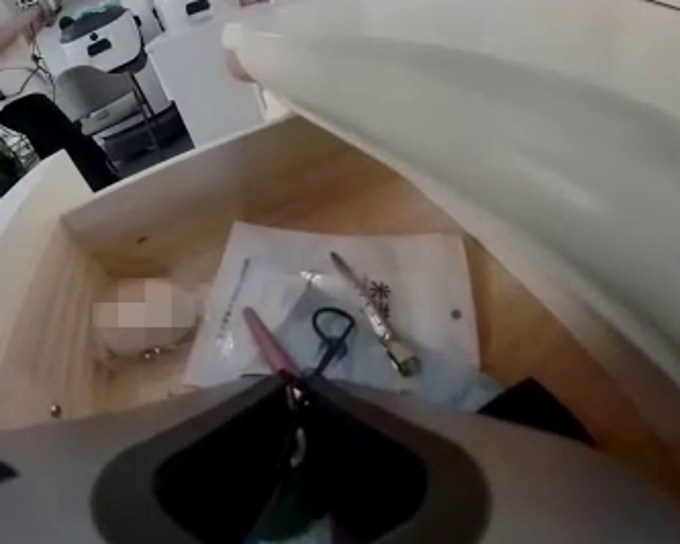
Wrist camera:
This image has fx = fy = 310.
Prompt: Could you check if the white sheet at (438, 275) is closer to the camera than 40 cm? Yes or no?
Response: yes

Prompt: Could you figure out which of the spot at (66, 84) and the metal clip at (372, 305) is farther away?
Response: the spot at (66, 84)

Prompt: Tell me how far into the scene the spot at (417, 254) sits, measured from the camera.
Response: That's 18.8 cm.

Prompt: what is distance of the spot at (358, 369) to the camera
Response: Its depth is about 15.4 cm.

Prompt: how far away is the spot at (452, 336) from the camera in this shot
Response: Somewhere near 15.8 cm.

Prompt: Calculate the distance from the white sheet at (438, 275) to the metal clip at (372, 305).
Response: It's about 4.3 cm.

Prompt: From where this photo was taken, how far away is the spot at (129, 37)?
Response: Estimated at 136.3 cm.

